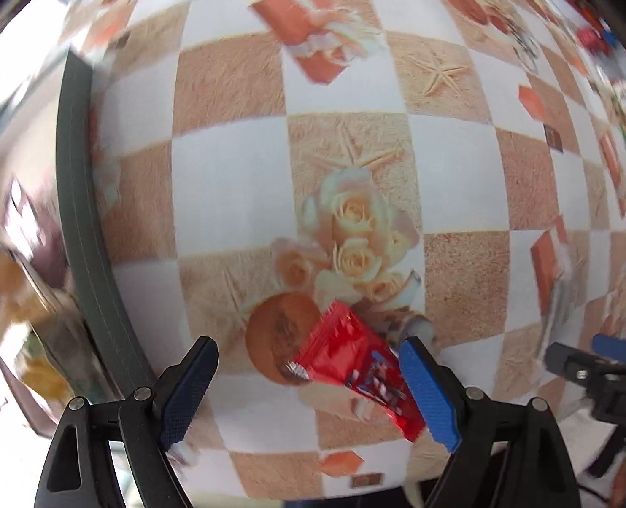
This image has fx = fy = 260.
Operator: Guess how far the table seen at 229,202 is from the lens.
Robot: 119 millimetres
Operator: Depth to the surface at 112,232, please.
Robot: 119 millimetres
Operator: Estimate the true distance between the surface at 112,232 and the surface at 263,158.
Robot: 99 millimetres
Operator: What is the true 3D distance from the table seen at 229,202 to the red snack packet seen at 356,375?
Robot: 101 millimetres
